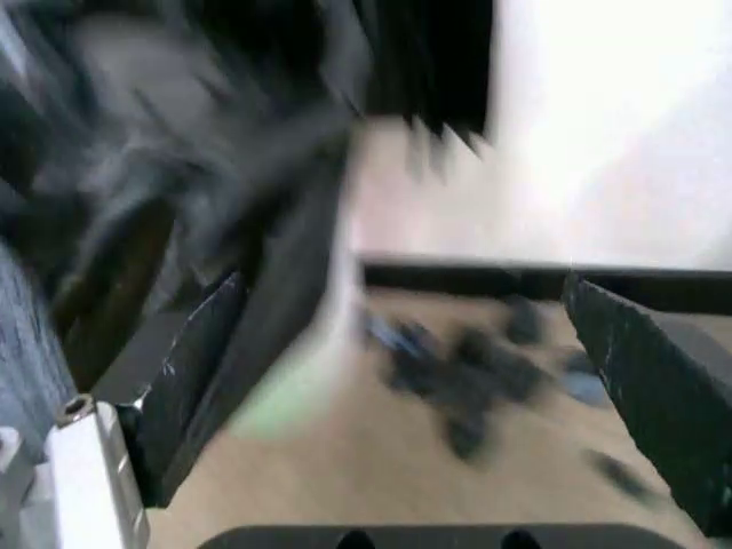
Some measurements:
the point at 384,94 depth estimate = 44.1cm
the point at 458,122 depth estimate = 41.1cm
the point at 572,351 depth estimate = 48.0cm
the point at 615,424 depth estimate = 40.6cm
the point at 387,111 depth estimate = 47.0cm
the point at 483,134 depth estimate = 42.0cm
